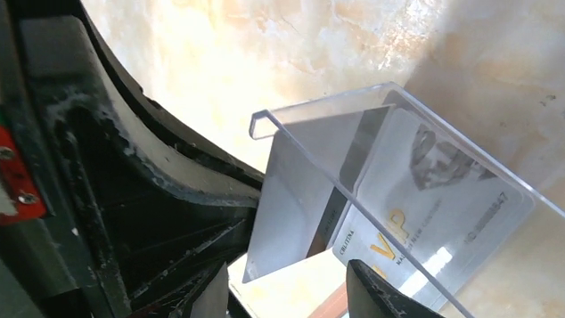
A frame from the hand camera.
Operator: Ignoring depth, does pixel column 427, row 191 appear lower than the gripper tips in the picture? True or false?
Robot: false
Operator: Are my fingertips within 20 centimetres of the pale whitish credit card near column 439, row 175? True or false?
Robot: true
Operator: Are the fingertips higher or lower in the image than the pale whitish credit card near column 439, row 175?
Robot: lower
